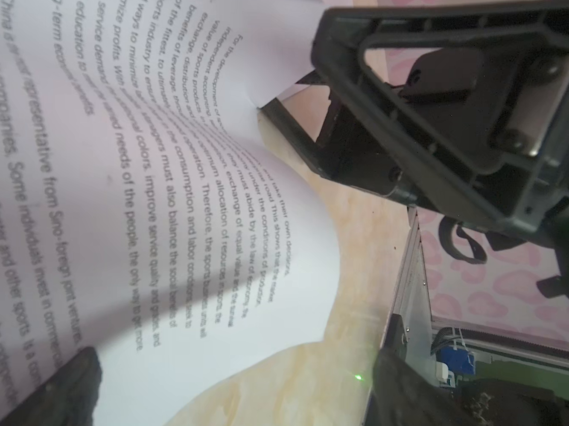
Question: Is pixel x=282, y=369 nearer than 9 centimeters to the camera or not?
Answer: nope

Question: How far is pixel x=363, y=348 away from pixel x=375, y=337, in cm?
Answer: The distance is about 4.3 centimeters.

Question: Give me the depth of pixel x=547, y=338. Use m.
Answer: Somewhere near 0.632 meters.

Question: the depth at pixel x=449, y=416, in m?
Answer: I'd say 0.074 meters.

